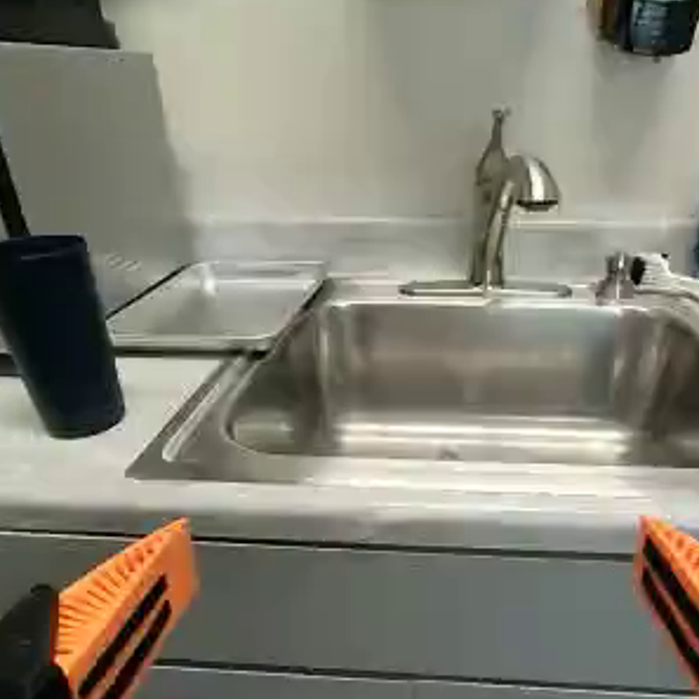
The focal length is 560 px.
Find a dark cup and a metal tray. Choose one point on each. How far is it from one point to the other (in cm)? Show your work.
Dark cup: at (36, 278), depth: about 41.1 cm
Metal tray: at (217, 307), depth: about 74.5 cm
Offset across the image: about 4.4 cm
Depth offset = 74.5 - 41.1 = 33.4 cm
Distance = sqrt(offset across the image^2 + depth offset^2) = sqrt(4.4^2 + 33.4^2) = 33.7 cm
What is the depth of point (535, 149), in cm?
80.9
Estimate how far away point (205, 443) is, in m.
0.473
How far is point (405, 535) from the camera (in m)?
0.408
